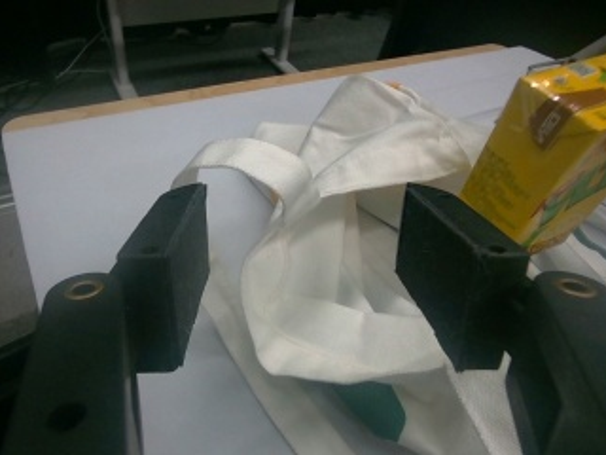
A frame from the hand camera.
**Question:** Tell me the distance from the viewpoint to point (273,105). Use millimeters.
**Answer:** Approximately 457 millimeters.

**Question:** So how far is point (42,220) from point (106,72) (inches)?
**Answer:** About 69.0 inches, straight-line.

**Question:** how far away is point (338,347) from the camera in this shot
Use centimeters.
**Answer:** Depth: 21.4 centimeters.

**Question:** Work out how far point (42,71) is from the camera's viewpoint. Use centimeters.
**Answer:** It's 159.2 centimeters away.

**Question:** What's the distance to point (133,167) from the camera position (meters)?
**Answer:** Around 0.348 meters.

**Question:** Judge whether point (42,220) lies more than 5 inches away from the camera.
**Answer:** yes

